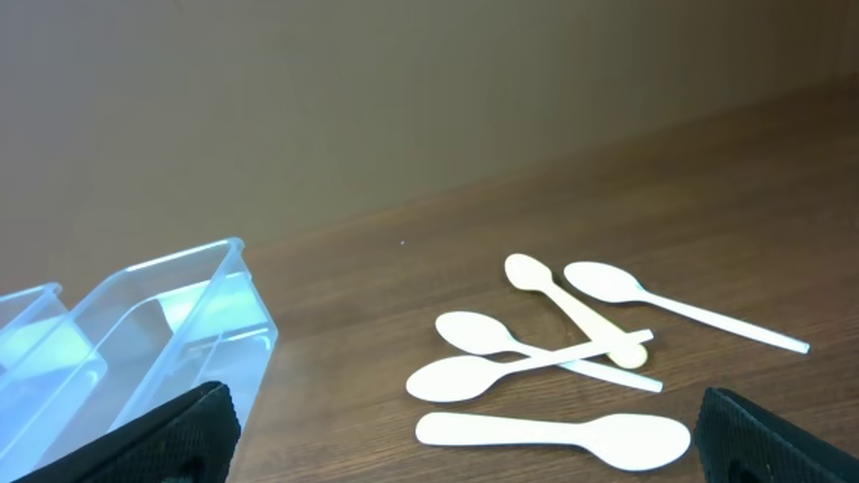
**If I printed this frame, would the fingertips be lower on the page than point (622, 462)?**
no

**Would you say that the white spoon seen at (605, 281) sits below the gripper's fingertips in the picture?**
no

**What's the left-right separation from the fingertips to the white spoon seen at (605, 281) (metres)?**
0.112 right

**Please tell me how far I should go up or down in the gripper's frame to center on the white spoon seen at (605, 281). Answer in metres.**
0.125 down

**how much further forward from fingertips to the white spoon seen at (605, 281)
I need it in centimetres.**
26.5

